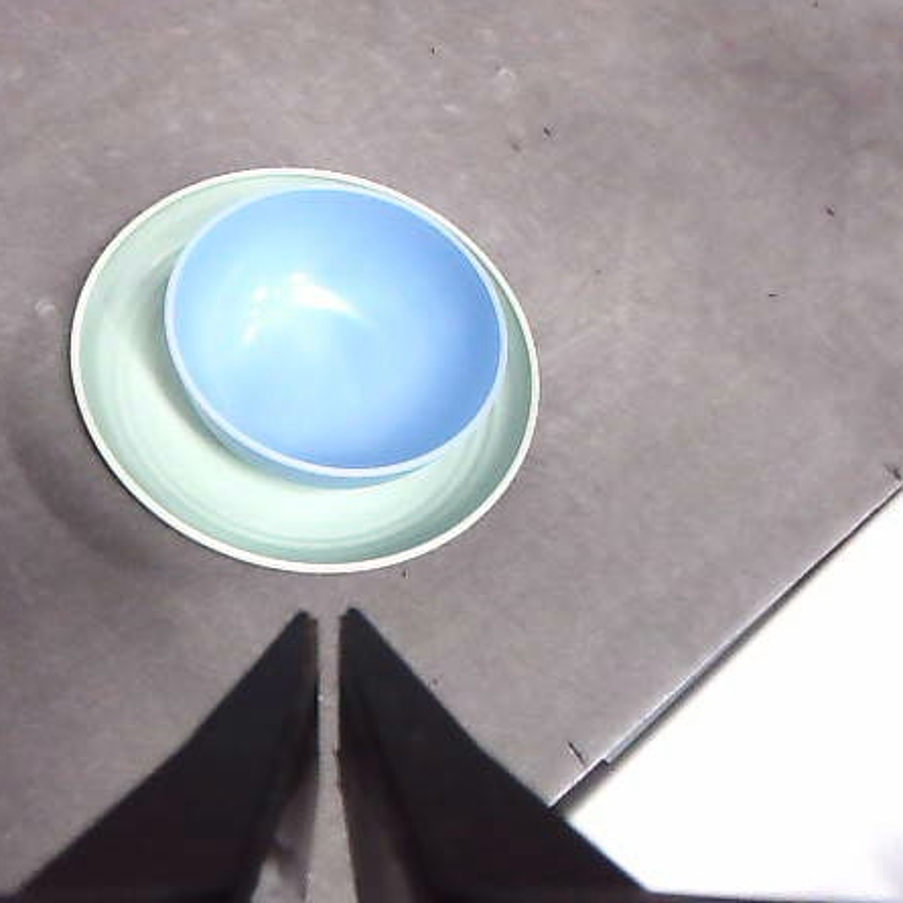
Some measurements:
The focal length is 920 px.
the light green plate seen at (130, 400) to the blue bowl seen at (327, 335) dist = 95 millimeters
